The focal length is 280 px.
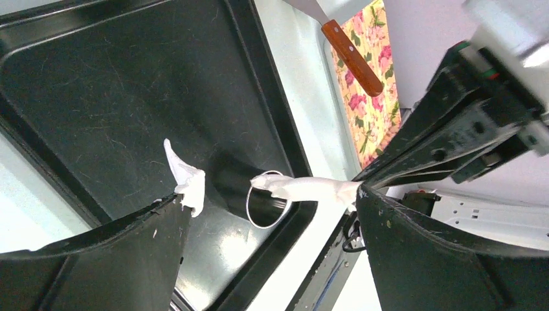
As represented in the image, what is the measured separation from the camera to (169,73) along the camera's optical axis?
259mm

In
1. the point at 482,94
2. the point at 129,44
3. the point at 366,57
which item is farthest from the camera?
the point at 366,57

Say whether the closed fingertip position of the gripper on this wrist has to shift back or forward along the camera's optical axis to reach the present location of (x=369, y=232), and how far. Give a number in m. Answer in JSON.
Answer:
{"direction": "back", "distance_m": 0.023}

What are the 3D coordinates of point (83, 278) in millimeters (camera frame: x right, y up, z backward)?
(-46, -29, -65)

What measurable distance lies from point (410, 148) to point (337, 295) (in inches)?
17.97

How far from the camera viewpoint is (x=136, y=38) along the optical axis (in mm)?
234

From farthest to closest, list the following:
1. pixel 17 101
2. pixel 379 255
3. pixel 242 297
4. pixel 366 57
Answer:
1. pixel 366 57
2. pixel 242 297
3. pixel 17 101
4. pixel 379 255

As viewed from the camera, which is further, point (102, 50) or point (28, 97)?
point (102, 50)

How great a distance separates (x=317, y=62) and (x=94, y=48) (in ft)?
0.990

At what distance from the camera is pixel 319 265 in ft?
1.638

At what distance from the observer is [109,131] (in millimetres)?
227

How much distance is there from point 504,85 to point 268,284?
363 millimetres

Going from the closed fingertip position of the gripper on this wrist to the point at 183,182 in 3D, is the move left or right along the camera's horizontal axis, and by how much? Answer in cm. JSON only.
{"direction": "left", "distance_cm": 4.8}

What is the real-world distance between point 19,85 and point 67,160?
5.8 centimetres

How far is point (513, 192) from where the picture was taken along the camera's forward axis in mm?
699

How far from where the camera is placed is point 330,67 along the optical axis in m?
0.446

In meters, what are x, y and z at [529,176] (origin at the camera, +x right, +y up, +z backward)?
(0.606, -0.050, -0.662)

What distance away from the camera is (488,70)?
158 mm

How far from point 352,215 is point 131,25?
49.0 centimetres

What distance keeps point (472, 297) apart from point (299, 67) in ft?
1.215

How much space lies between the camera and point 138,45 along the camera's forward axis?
23.6 centimetres

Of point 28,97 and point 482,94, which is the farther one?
point 28,97

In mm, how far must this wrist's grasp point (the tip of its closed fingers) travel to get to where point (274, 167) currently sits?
232

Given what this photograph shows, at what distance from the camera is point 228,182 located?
1.072ft

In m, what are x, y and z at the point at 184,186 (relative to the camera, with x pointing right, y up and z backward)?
(-0.046, -0.016, -0.140)

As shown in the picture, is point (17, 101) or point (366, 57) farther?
point (366, 57)

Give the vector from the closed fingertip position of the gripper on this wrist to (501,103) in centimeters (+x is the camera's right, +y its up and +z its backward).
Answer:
(12.5, 4.8, -0.1)
